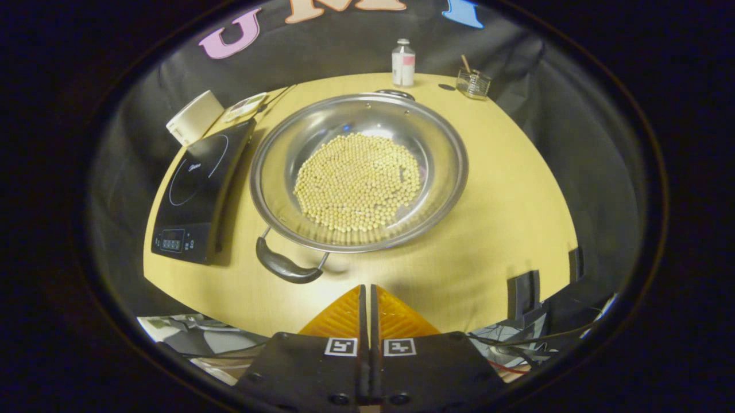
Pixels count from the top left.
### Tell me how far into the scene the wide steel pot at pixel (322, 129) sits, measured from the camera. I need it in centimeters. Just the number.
27.7

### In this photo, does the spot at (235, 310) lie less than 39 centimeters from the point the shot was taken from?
Yes.

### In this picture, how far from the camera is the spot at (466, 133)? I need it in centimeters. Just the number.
30.1

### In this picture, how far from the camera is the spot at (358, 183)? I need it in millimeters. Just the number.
253

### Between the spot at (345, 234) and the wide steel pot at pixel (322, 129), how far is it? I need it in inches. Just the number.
8.1

